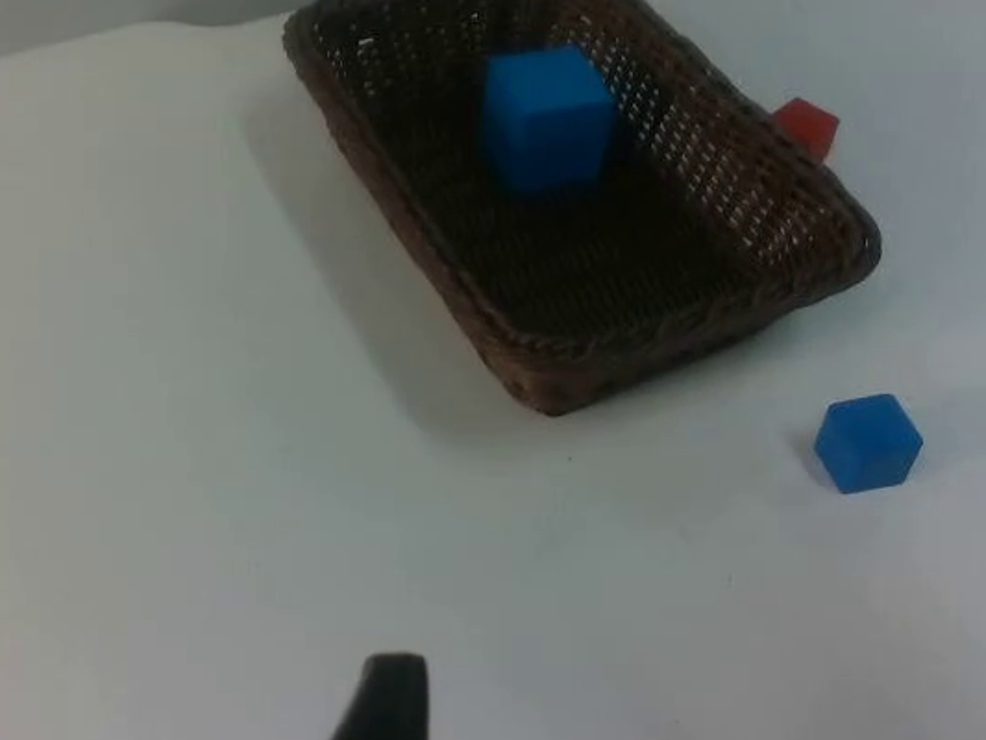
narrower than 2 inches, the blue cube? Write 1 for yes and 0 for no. 0
